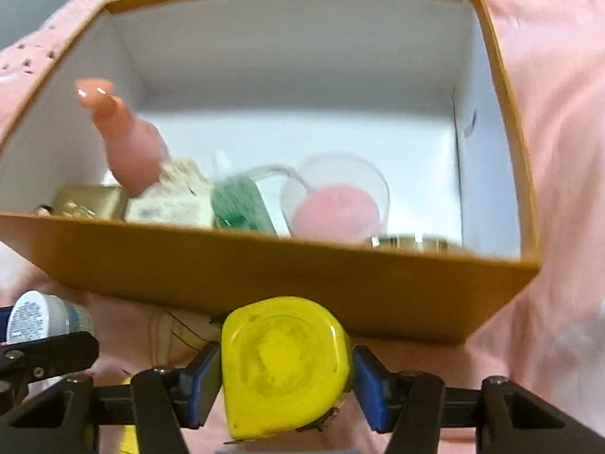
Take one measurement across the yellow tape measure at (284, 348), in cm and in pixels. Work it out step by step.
Physical size: about 4.6 cm
Edges: (277, 297), (296, 430)
Size in pixels = sqrt((296 - 277)^2 + (430 - 297)^2) = 134 px
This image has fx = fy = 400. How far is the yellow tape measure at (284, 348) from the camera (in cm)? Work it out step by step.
Distance = focal length * physical size / size in pixels = 400 * 4.6 / 134 = 13.7 cm
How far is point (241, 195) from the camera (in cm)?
24.0
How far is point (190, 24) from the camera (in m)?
0.286
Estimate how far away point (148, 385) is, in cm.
8.9
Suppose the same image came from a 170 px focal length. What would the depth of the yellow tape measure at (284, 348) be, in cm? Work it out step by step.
Distance = focal length * physical size / size in pixels = 170 * 4.6 / 134 = 5.8 cm
